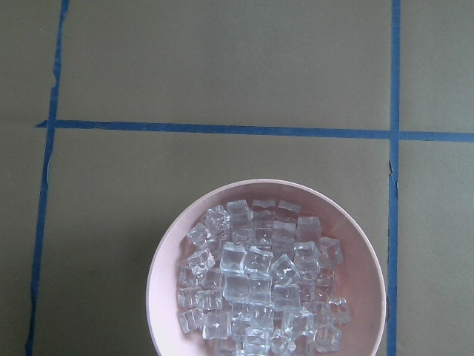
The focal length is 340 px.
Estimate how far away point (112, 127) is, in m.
0.411
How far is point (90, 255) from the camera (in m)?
0.399
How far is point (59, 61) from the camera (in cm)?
42.1
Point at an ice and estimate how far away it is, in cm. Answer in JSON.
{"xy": [232, 262], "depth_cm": 33.6}
